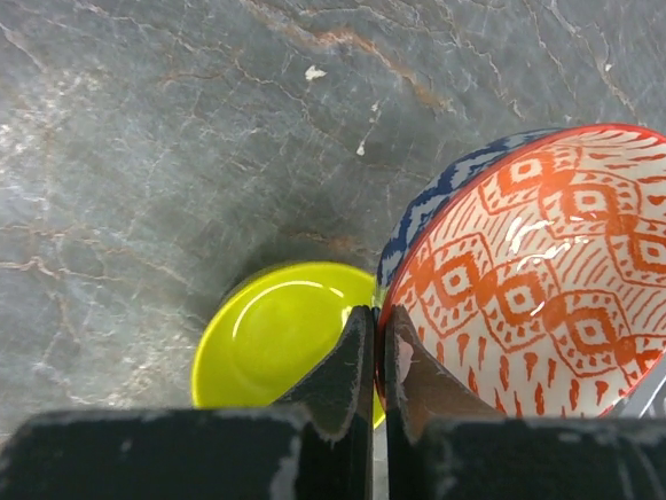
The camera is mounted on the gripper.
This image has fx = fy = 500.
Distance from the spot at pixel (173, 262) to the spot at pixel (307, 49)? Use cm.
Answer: Close to 12.9 cm.
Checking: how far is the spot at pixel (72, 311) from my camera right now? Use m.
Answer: That's 0.258 m.
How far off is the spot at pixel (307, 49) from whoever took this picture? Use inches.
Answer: The spot at pixel (307, 49) sits about 10.1 in away.
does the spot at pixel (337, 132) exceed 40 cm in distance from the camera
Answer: no
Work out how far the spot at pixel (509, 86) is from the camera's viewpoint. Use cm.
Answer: 29.9 cm.
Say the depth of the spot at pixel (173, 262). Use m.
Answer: Depth: 0.266 m.
